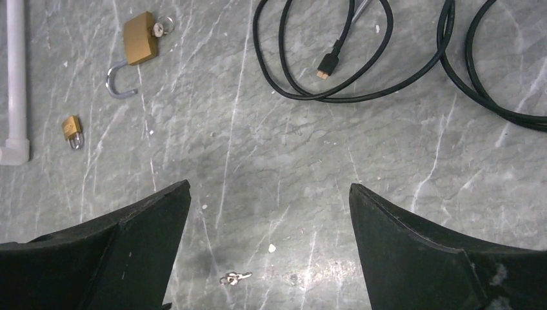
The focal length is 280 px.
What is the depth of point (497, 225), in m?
0.238
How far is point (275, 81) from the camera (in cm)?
32.8
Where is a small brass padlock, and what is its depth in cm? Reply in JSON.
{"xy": [73, 134], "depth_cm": 47.8}
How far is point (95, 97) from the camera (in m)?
0.469
